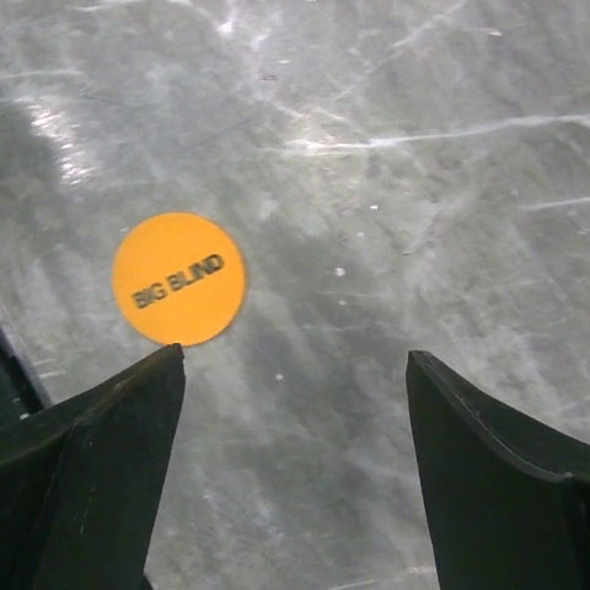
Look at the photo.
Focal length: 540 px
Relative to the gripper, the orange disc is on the left.
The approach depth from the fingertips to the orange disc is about 4.8 centimetres.
